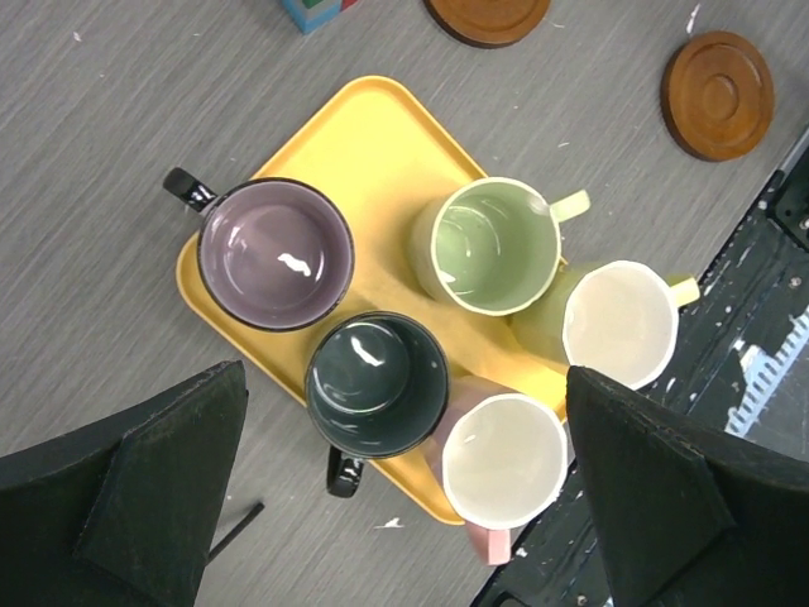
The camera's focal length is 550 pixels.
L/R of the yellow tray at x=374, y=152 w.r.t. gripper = Left.
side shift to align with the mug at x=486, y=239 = 6 centimeters to the right.
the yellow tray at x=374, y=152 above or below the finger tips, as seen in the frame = Above.
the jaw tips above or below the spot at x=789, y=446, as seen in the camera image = Above.
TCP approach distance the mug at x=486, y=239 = 24 centimeters.
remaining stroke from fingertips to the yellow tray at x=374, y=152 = 27 centimeters.
